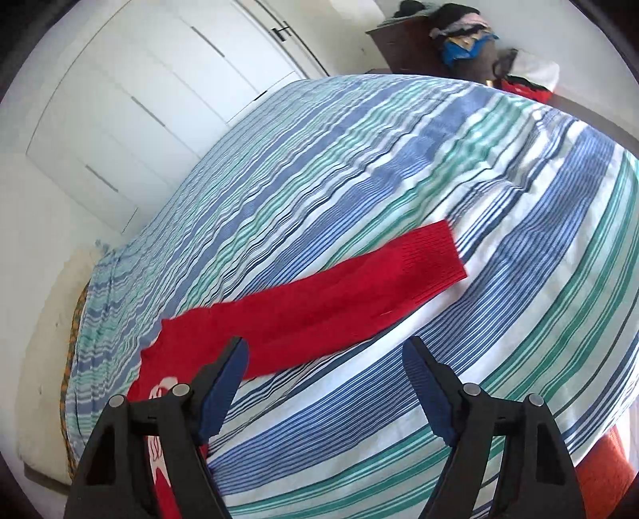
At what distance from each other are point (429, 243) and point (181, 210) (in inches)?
40.13

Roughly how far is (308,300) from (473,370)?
0.557ft

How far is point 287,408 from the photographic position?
18.9cm

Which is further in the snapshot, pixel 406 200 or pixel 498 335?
pixel 406 200

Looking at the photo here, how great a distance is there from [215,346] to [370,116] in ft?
1.487

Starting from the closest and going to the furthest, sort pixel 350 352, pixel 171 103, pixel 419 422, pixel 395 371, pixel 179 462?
pixel 179 462, pixel 419 422, pixel 395 371, pixel 350 352, pixel 171 103

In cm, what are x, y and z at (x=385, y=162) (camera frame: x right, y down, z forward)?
(8.2, -14.6, 29.1)

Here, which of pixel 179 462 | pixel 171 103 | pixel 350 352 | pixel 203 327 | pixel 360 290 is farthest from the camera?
pixel 171 103

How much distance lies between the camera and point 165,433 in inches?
1.89

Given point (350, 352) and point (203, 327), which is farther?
point (203, 327)

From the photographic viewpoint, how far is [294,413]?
0.183m

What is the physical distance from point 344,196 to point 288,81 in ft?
7.139

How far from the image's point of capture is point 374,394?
16.2 centimetres

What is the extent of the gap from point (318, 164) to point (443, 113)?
0.218 metres

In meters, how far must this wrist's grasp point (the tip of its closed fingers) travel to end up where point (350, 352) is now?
0.066

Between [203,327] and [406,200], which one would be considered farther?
[203,327]

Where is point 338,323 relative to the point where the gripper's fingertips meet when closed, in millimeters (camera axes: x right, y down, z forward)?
(12, 6, 77)

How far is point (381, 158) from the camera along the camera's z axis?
0.982 feet

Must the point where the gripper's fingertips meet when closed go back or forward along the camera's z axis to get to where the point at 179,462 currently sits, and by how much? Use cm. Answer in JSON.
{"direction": "back", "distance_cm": 8.9}

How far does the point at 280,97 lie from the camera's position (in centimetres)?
98.4

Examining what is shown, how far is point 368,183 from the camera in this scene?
289mm

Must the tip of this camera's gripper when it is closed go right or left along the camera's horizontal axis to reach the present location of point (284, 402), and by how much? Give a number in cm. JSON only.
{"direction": "left", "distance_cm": 3.5}

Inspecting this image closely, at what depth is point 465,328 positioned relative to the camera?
5.88 inches

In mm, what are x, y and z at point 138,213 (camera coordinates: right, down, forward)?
(-1844, -607, 1899)

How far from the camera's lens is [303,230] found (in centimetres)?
31.5

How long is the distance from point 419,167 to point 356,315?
0.621 ft

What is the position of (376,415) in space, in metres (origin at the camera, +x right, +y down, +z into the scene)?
(0.038, 0.101, 0.153)
